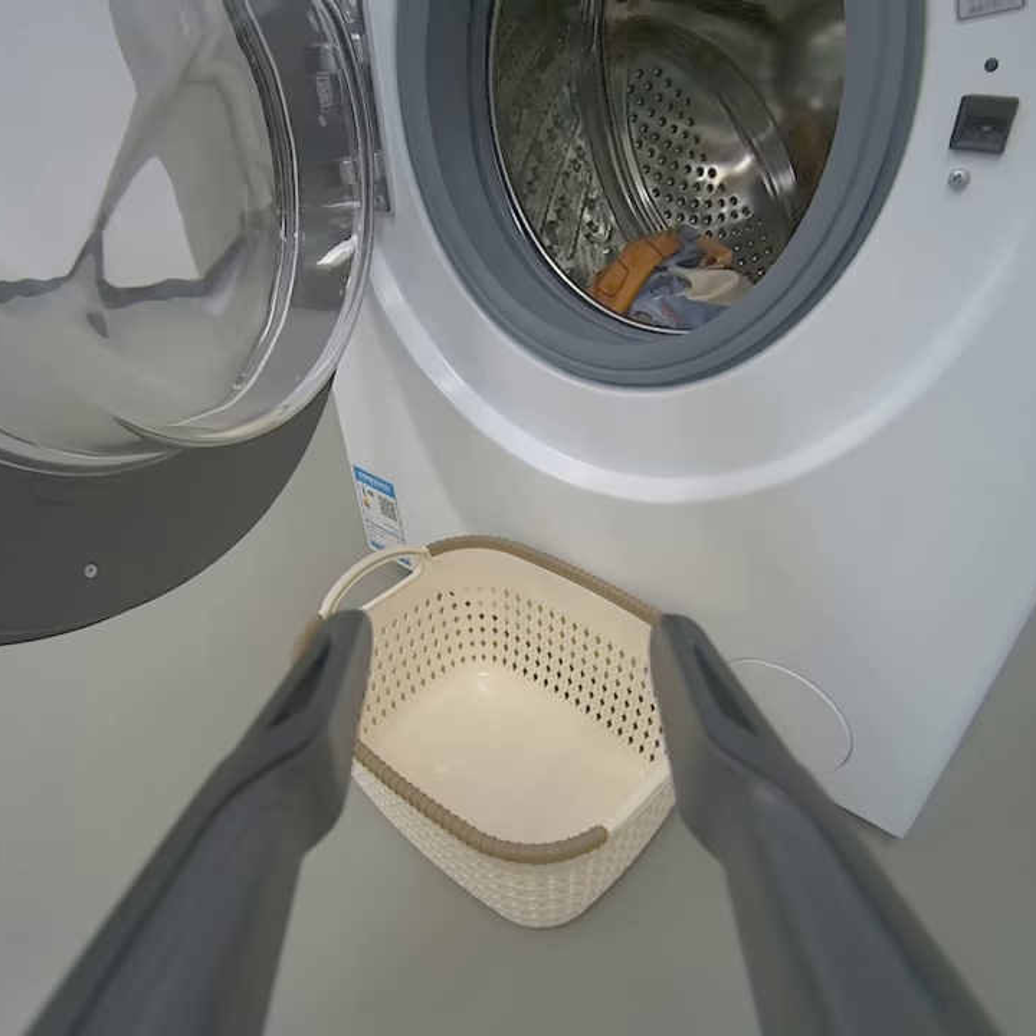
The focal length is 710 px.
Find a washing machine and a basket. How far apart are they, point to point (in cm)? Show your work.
Washing machine: pixel (723, 271), depth ≈ 56.7 cm
Basket: pixel (511, 764), depth ≈ 56.3 cm
Gap across the image ≈ 43.1 cm
Depth gap = 56.7 - 56.3 = 0.4 cm
Distance = sqrt(gap across the image^2 + depth gap^2) = sqrt(43.1^2 + 0.4^2) = 43.1 cm
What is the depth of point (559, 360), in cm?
48.8
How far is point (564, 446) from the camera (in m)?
0.518
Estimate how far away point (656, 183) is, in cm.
64.1
